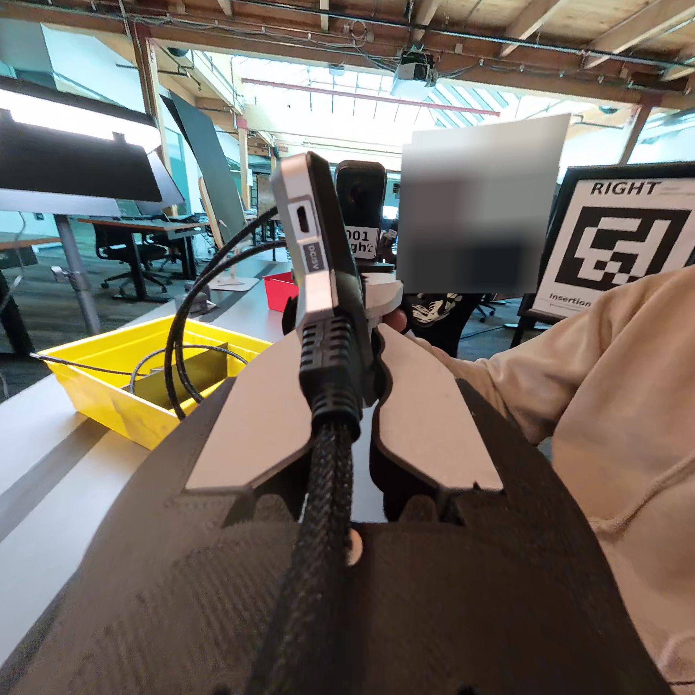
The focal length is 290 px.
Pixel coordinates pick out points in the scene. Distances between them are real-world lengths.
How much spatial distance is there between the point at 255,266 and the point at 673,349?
1.62 m

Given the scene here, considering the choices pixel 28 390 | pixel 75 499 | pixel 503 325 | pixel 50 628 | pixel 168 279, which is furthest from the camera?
pixel 168 279

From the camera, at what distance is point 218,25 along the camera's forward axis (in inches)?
147.80

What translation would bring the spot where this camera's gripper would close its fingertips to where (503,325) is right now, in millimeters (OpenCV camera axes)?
(1727, -234, 3086)

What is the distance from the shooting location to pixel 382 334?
116 mm

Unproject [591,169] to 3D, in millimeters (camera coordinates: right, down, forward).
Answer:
(464, -340, 555)

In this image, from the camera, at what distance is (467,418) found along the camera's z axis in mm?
80

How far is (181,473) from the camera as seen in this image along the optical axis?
6.5 centimetres

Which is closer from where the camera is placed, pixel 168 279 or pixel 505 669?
pixel 505 669

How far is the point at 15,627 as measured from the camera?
0.759ft

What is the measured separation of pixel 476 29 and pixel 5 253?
18.357 feet

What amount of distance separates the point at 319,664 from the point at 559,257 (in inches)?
30.46

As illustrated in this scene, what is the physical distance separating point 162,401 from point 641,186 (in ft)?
2.91

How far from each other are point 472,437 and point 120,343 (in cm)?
59.7

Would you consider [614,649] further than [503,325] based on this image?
No

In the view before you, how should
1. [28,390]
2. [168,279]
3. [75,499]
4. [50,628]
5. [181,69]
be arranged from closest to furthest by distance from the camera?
[50,628]
[75,499]
[28,390]
[168,279]
[181,69]

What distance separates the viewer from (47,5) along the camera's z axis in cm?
365.3

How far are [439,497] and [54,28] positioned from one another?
689.5 centimetres

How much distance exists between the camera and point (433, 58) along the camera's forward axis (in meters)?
3.70

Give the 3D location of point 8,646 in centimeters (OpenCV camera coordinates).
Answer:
(-25.8, 22.7, 22.2)

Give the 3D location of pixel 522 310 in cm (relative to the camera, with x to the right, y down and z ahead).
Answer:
(41.6, -8.7, 69.3)

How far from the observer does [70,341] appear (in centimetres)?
214.4

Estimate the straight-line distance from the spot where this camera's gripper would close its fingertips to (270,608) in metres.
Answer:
0.11

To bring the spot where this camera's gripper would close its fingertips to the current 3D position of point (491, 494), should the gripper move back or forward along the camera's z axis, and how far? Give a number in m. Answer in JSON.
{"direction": "back", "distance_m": 0.082}

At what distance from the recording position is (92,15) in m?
3.68

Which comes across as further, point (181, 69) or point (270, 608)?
point (181, 69)

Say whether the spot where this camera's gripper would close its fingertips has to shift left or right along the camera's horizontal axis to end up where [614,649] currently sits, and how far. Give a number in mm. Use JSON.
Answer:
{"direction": "right", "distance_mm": 39}
